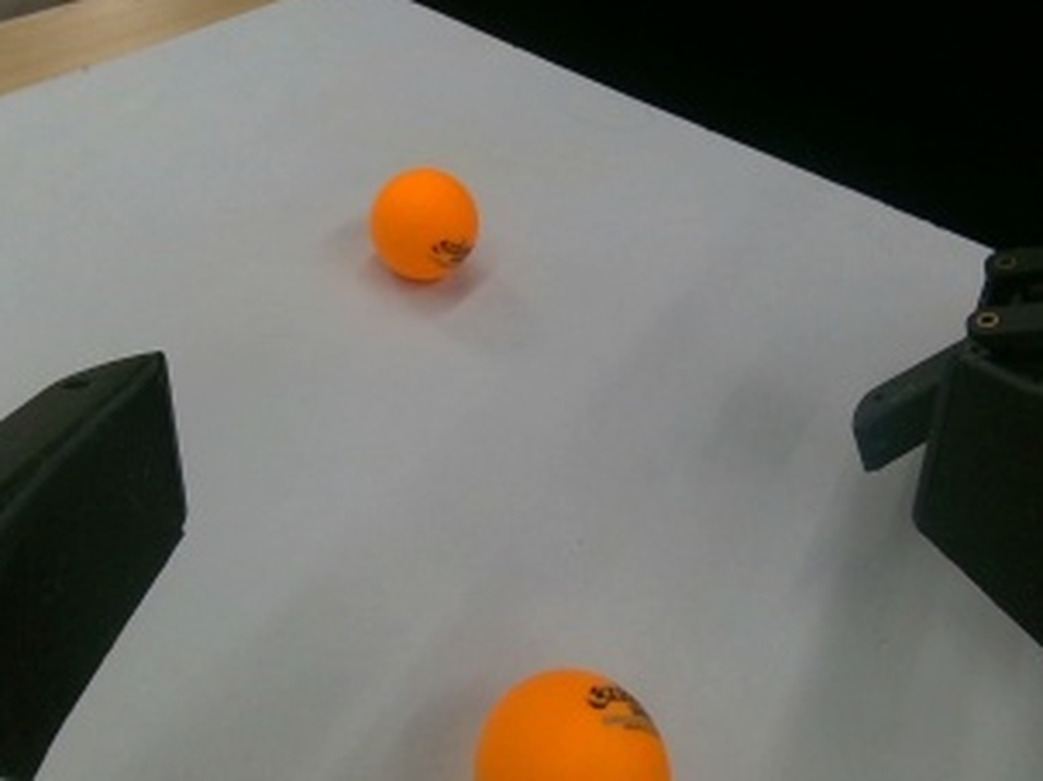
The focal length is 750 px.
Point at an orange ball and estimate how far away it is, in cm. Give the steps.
Location: (566, 727)
Endpoints: (487, 724), (652, 724)
Apparent span = 652 − 487 = 165 px
Actual span ≈ 3.3 cm
Depth = focal length × actual span ÷ apparent span = 750 × 3.3 ÷ 165 = 15.0 cm
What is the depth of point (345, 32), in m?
0.417
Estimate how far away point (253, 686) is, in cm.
17.6
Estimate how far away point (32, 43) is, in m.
0.403
